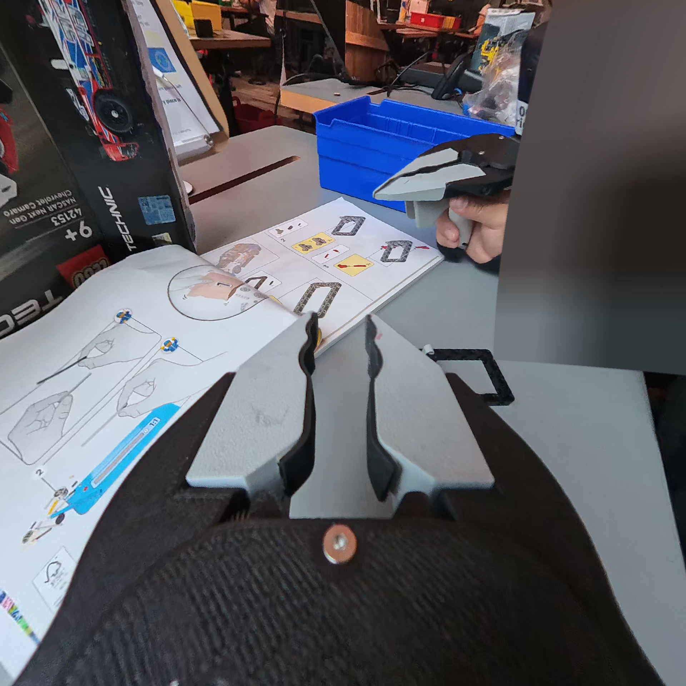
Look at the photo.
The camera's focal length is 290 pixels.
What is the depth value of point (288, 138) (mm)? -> Roughly 652 mm.
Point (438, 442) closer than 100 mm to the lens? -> yep
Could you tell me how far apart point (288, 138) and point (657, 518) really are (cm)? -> approx 81.4 cm
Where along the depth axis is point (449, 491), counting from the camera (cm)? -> 6.2 cm, roughly.
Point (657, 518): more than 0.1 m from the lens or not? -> yep
